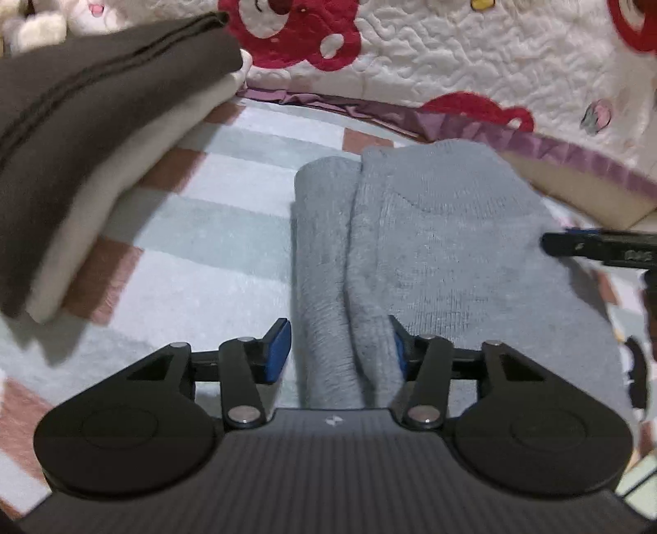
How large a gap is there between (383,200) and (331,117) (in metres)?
0.251

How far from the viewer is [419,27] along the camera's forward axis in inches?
12.23

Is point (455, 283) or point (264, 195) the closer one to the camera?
point (455, 283)

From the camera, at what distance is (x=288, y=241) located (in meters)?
0.228

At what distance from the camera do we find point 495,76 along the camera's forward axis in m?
0.341

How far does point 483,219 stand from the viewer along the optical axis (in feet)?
0.728

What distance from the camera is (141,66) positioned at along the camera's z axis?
15.3 cm

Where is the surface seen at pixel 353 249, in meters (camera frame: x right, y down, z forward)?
(0.012, -0.002, 0.174)

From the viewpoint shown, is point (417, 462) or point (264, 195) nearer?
point (417, 462)

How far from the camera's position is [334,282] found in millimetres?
162

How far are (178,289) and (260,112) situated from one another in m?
0.271

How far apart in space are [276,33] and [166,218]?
0.305 metres

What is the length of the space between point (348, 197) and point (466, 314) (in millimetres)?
102

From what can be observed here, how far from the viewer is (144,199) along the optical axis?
21.4 cm

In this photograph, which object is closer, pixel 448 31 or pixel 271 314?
pixel 271 314

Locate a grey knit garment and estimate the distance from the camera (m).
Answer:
(444, 247), 0.202 m

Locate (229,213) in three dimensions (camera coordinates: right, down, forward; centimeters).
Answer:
(-8.1, -3.2, 23.0)

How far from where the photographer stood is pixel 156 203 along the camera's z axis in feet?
0.708
